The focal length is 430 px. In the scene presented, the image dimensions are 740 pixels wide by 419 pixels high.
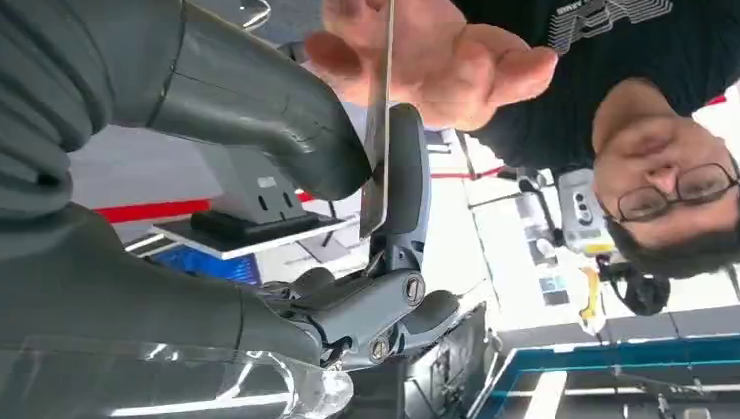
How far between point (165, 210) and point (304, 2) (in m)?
1.251

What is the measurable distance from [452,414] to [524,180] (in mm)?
1931

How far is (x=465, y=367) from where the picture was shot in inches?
124.82

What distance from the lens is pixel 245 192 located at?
1.180 meters

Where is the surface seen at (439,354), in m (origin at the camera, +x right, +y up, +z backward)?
(0.451, -0.947, -2.832)

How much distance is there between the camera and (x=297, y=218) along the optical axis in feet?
4.204

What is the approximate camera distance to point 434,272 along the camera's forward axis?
5.329 m

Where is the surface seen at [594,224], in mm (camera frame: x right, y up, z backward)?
(859, -59, -1644)

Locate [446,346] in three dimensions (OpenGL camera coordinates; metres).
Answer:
(0.508, -0.914, -2.892)

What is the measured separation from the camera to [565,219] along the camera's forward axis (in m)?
1.747

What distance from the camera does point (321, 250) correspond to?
2430 millimetres

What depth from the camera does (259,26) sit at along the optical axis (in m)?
2.103

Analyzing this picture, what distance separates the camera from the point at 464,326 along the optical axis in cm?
309.3

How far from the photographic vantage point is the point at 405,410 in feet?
8.377
